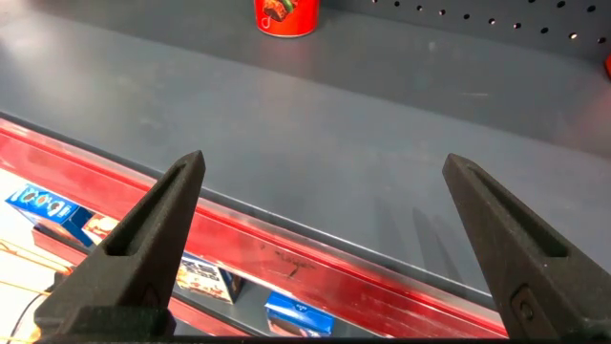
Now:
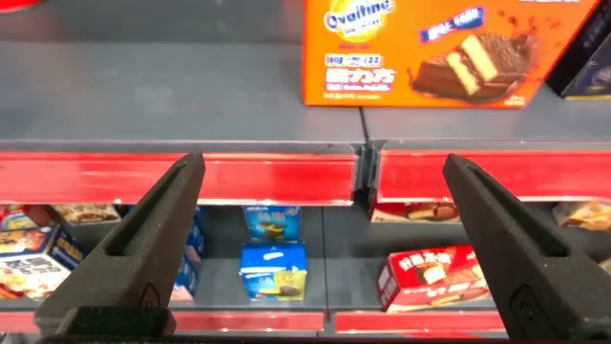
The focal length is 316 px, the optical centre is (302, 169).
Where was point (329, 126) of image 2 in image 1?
out of view
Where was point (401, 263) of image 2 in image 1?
out of view
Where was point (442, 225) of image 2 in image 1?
out of view
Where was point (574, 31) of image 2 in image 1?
out of view
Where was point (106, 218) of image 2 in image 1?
hidden
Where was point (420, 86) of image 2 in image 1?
out of view
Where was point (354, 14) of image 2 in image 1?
out of view
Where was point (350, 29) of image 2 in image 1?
out of view
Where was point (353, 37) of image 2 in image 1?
out of view
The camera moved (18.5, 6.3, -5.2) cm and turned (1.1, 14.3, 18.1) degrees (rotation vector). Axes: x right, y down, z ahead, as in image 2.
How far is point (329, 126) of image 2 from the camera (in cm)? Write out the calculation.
Match in image 1: out of view, so can't triangulate
Estimated depth: about 23.7 cm
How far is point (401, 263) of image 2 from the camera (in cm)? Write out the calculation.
Match in image 1: out of view, so can't triangulate
Estimated depth: about 47.9 cm
